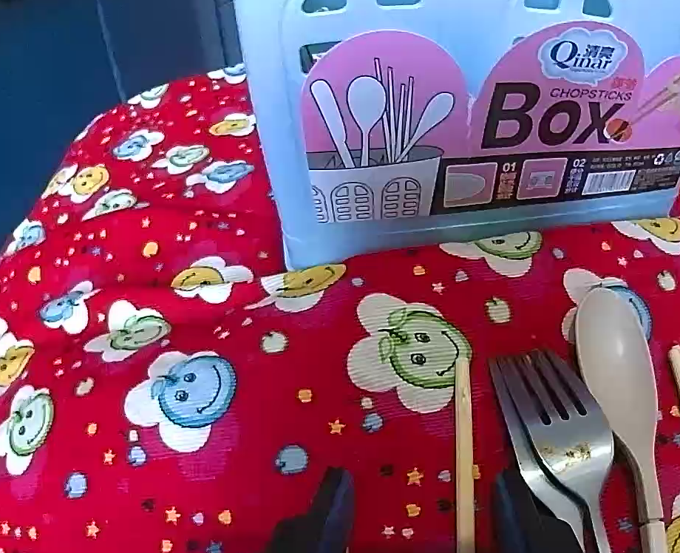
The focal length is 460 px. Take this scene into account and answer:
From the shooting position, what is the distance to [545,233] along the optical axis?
0.530ft

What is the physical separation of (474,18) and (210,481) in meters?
0.151

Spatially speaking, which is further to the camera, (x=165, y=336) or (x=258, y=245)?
(x=258, y=245)

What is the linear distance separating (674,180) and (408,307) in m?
0.142

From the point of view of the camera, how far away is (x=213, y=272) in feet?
0.644

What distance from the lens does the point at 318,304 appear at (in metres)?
0.150

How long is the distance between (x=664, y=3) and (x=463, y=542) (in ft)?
0.585

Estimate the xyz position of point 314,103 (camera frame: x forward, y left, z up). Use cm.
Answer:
(13.0, 0.9, 5.2)

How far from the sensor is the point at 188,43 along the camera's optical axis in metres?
0.800

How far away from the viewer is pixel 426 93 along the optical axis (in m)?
0.128

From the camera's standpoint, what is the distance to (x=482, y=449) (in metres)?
0.117

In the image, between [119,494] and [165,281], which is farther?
[165,281]

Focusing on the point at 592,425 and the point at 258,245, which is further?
the point at 258,245

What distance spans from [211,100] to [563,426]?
0.324 meters

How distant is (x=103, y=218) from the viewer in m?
0.227

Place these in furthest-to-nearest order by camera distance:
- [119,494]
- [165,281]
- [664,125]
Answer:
[165,281] > [664,125] > [119,494]

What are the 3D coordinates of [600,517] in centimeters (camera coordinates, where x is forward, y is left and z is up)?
(9.3, -6.7, -6.2)

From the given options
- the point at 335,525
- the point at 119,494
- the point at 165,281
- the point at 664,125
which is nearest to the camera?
the point at 335,525

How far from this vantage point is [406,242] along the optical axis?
170 millimetres

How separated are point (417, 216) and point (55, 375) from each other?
0.499ft

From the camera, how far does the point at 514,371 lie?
0.130 metres

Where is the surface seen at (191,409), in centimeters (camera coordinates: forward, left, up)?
(13.0, 4.6, -3.8)

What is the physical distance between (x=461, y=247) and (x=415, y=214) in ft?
0.067
